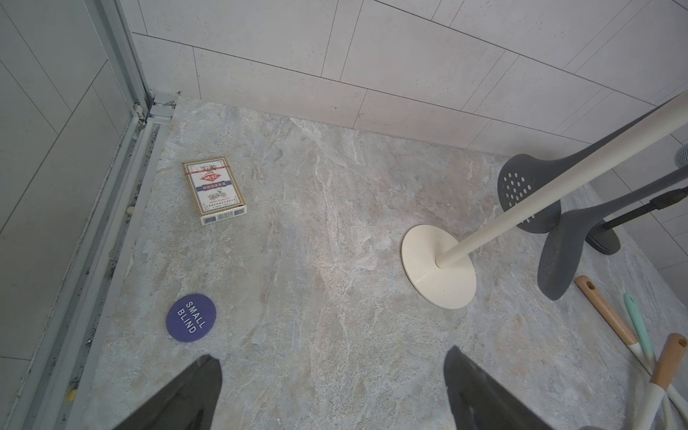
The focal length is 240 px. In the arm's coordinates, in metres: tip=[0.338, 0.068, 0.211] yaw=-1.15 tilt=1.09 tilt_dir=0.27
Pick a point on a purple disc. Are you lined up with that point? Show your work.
Purple disc: pixel (192, 312)
Spot straight below the gripper: (281, 387)
Offset right in the image ≈ -0.104 m
Offset up in the image ≈ 0.064 m
Image right, in the arm's axes = (cos(yaw), sin(yaw)) = (cos(-1.15), sin(-1.15)) = (0.408, -0.913)
Image up, in the arm's axes = (-sin(yaw), cos(yaw)) = (0.913, 0.408)
Move = offset right * image right + offset up * image up = -0.104 * (0.408, -0.913) + 0.064 * (0.913, 0.408) = (0.016, 0.121) m
New position = tip + move = (0.338, 0.068) + (0.016, 0.121) = (0.354, 0.189) m
Length of the move = sqrt(0.016^2 + 0.121^2) = 0.122 m
Lined up (within 0.02 m)? 0.122 >= 0.02, so no
